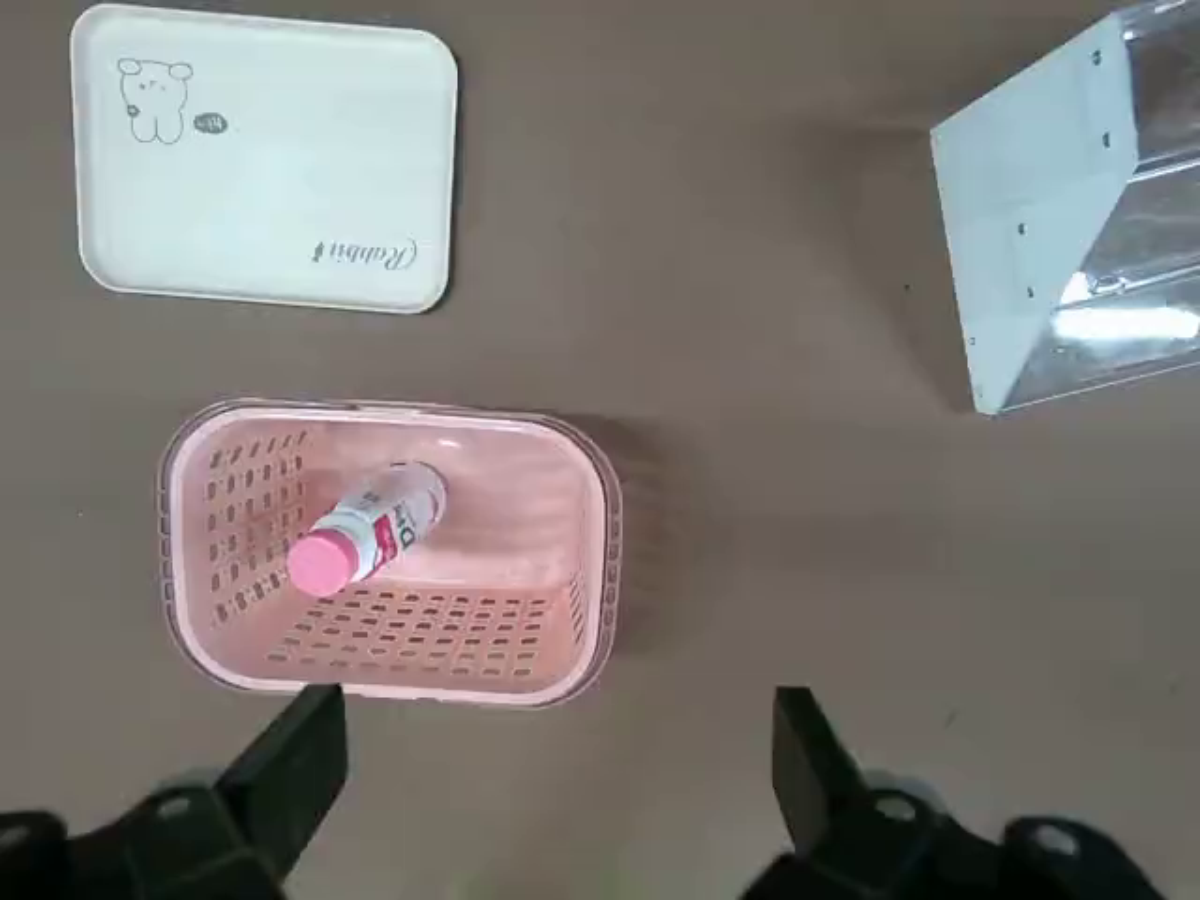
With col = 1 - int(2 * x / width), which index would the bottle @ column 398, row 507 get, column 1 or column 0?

column 1

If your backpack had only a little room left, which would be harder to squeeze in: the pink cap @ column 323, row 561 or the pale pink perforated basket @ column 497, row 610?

the pale pink perforated basket

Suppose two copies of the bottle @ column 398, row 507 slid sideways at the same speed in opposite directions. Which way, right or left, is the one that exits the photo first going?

left

